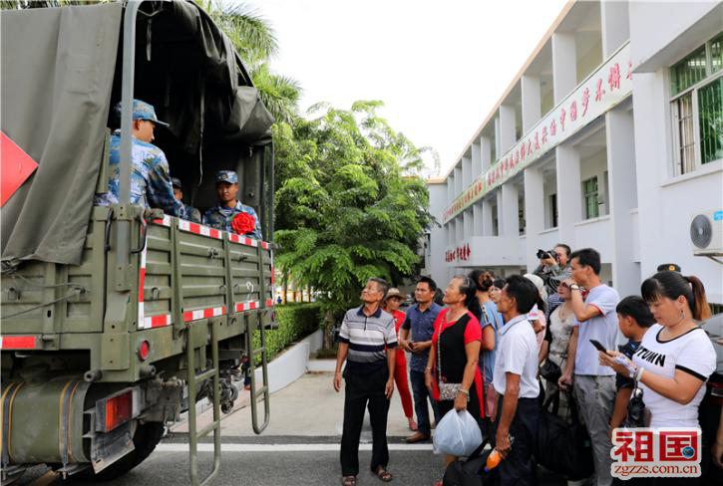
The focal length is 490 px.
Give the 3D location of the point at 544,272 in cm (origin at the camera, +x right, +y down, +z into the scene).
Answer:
(213, 34, 566)

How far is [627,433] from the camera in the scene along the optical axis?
291 cm

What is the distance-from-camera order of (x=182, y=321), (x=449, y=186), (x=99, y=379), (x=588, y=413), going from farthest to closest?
1. (x=449, y=186)
2. (x=588, y=413)
3. (x=182, y=321)
4. (x=99, y=379)

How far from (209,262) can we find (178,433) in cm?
271

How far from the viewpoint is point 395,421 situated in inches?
231

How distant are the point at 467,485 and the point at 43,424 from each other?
254 cm

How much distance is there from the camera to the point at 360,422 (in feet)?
13.3

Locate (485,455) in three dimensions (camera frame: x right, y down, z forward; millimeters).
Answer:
(858, 1477, 3385)

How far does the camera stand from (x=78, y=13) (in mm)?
2699

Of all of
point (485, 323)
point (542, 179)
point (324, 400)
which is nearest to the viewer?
point (485, 323)

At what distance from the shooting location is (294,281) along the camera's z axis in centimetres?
999

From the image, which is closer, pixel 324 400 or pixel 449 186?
pixel 324 400

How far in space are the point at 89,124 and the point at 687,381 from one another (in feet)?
11.1

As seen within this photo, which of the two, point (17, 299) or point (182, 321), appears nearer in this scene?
point (17, 299)

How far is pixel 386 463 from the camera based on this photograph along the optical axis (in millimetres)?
4152

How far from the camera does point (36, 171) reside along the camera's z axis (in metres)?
2.58

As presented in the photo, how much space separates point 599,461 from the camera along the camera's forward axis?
3.44 meters

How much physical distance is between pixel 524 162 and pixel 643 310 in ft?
36.1

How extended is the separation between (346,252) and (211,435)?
4777 millimetres

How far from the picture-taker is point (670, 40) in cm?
603

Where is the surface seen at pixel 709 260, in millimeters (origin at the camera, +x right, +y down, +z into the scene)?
(4106, 206, 5758)

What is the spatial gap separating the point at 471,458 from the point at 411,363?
1.91 metres

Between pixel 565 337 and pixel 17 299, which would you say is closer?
pixel 17 299
